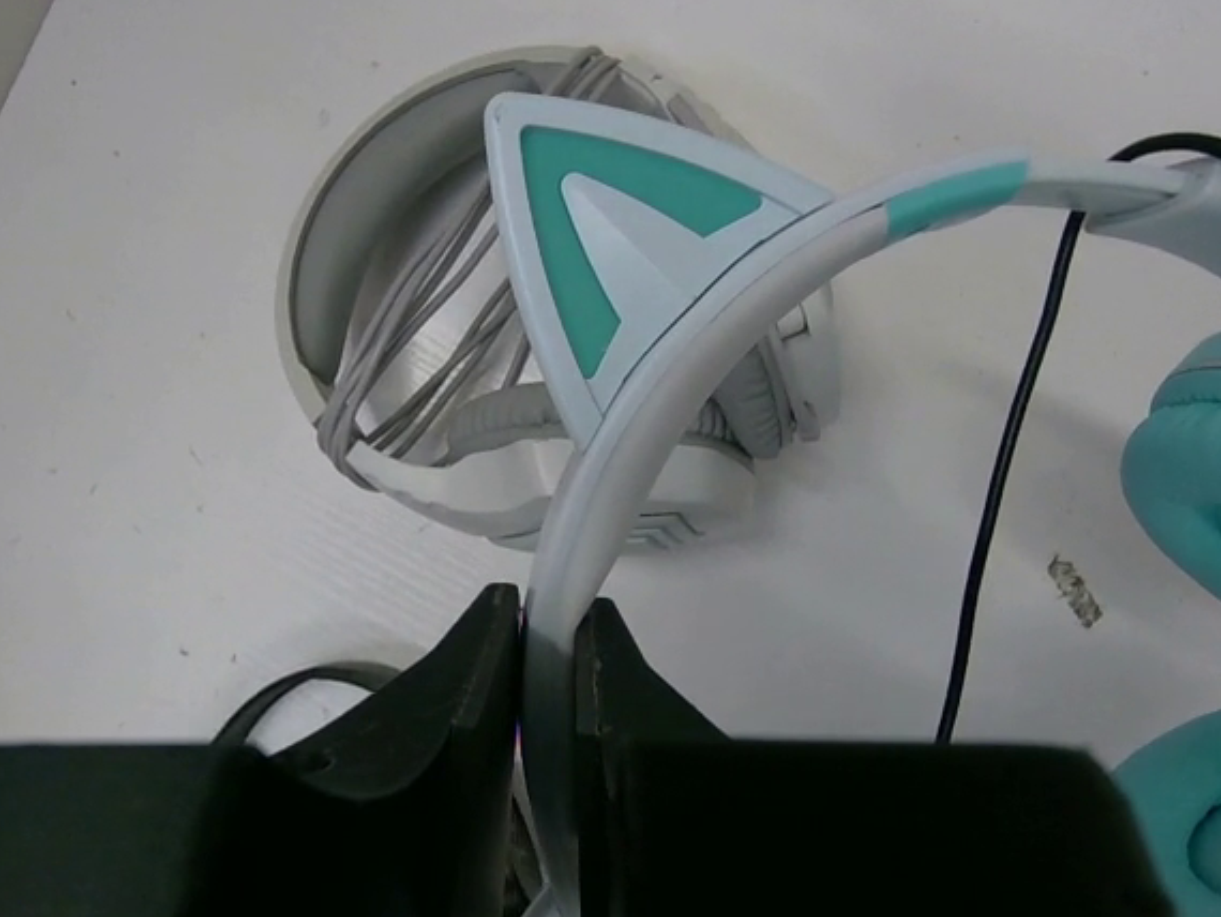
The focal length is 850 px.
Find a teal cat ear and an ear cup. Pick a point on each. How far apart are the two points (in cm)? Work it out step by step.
Teal cat ear: at (628, 211), depth ≈ 13.7 cm
Ear cup: at (1194, 463), depth ≈ 15.2 cm
Difference in the image plane ≈ 11.2 cm
Depth difference = 15.2 − 13.7 = 1.5 cm
Total distance = √(difference in the image plane² + depth difference²) = √(11.2² + 1.5²) = 11.3 cm
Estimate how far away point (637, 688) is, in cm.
9.7
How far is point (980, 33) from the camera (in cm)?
34.5
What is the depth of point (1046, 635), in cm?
34.3
